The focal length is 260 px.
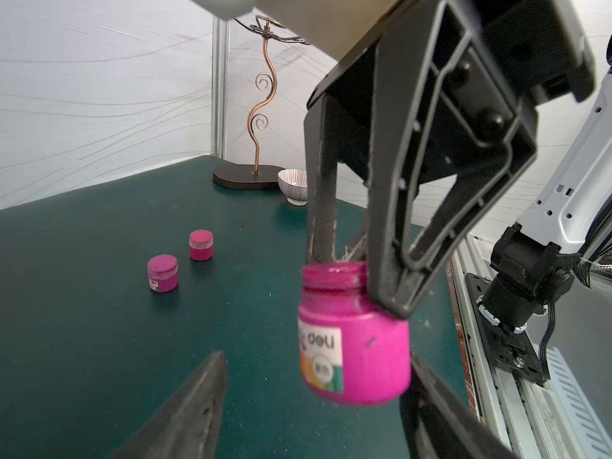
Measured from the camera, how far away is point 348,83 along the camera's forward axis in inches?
4.26

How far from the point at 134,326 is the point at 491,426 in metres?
0.404

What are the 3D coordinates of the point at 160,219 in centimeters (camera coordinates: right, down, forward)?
(-26.0, -1.8, 47.1)

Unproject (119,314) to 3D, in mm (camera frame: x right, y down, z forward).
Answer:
(-212, 90, 304)

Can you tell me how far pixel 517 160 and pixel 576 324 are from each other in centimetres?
54.2

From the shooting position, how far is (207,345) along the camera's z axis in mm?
291

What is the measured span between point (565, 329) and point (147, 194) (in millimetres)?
797

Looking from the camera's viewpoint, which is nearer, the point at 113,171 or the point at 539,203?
the point at 539,203

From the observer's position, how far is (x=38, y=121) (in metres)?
0.431

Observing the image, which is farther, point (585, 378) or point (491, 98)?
point (585, 378)

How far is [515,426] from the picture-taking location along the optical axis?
0.905 ft

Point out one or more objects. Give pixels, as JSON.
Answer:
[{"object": "paint jar", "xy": [354, 358]}]

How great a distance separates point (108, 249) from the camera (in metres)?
0.385

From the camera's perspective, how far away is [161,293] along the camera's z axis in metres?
0.339

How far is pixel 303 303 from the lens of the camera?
7.9 cm

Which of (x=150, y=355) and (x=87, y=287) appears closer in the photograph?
(x=150, y=355)

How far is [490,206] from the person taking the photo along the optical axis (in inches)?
3.69

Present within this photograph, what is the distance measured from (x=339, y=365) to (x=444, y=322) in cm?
38.5
